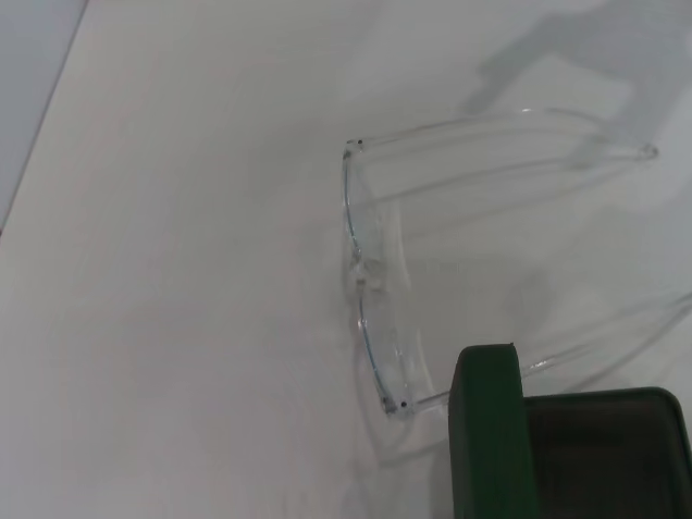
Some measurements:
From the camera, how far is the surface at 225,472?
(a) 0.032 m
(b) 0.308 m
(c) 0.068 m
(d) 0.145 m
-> b
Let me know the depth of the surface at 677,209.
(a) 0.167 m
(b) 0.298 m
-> b
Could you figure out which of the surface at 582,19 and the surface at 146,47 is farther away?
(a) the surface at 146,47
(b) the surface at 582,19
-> a
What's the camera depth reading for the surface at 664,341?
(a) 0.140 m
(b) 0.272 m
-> b
